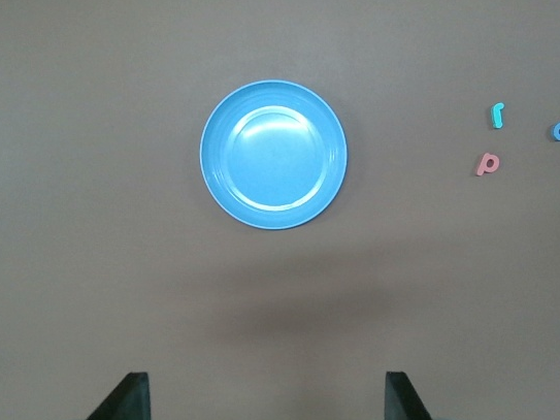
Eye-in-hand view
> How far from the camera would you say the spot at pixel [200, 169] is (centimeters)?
57.4 cm
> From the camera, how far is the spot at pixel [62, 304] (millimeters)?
615 mm
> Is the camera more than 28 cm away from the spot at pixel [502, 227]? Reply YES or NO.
YES
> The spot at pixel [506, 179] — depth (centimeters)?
55.4 cm
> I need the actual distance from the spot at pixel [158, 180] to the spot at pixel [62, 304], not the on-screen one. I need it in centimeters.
25.0 cm
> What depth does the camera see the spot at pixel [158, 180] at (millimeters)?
580 mm
